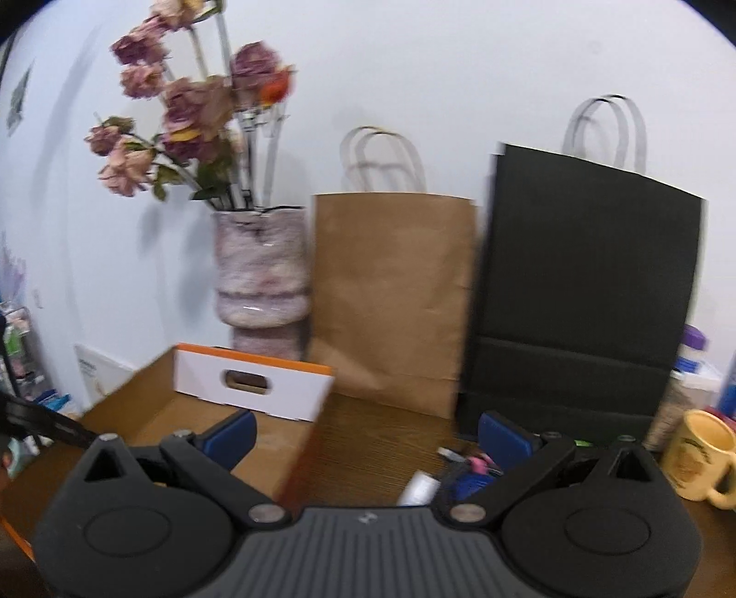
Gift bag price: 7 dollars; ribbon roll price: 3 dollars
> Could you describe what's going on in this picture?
A dark gripper with blue pads reaches over a wooden table against a white wall. On the table are an open cardboard box, a vase of pinkish flowers, a brown paper bag and a black one, with a yellow mug off to the right. Some small items are partly hidden behind the gripper.
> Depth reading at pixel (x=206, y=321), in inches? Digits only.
24.2
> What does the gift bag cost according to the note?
7 dollars
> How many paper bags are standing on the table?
There are two paper bags standing on the table.
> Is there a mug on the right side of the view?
Yes, there is a yellow mug at the right edge.
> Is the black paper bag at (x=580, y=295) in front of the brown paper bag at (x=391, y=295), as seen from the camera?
yes
